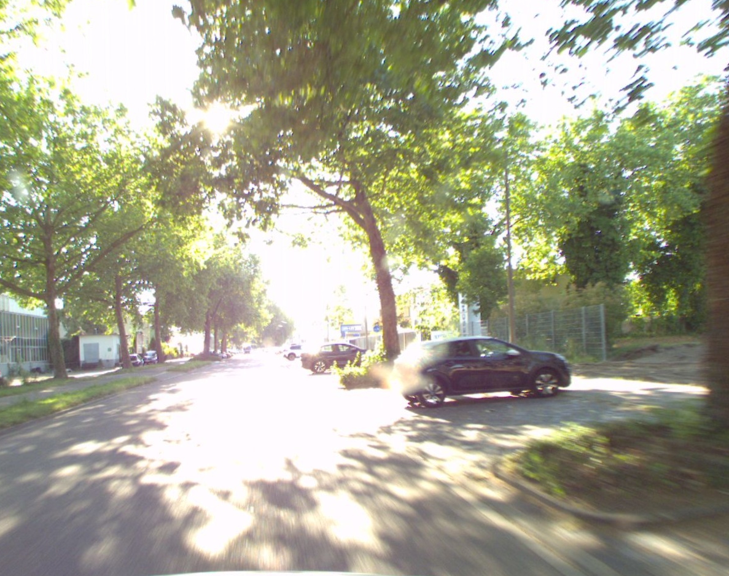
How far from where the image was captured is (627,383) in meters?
15.3

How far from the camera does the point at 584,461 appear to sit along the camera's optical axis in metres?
5.87

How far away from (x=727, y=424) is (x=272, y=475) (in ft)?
14.8

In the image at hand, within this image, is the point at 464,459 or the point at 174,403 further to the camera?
the point at 174,403

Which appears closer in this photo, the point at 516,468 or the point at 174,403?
the point at 516,468

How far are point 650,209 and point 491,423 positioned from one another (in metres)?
45.1

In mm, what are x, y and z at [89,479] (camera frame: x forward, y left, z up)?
(6179, 3148, -2145)

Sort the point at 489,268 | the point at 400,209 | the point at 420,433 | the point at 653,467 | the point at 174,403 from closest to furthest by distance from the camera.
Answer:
the point at 653,467 < the point at 420,433 < the point at 174,403 < the point at 400,209 < the point at 489,268

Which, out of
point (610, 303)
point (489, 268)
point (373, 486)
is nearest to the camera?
point (373, 486)

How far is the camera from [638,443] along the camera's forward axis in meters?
6.00

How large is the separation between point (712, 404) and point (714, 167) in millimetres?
2261

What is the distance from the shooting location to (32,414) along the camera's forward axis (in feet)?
41.8

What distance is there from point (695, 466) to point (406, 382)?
8049mm

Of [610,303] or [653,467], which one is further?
[610,303]

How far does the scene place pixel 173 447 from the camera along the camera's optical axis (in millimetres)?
8259

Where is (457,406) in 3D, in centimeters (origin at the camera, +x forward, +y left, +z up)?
(1295, -183, -251)

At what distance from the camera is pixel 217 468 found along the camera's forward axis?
681cm

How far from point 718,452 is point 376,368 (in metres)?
14.7

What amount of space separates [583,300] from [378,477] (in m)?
22.6

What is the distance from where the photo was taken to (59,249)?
3007 centimetres

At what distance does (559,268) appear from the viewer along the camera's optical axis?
56920mm

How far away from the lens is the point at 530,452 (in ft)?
20.6

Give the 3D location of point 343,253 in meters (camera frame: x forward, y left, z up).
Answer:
(25.90, 1.13, 1.40)
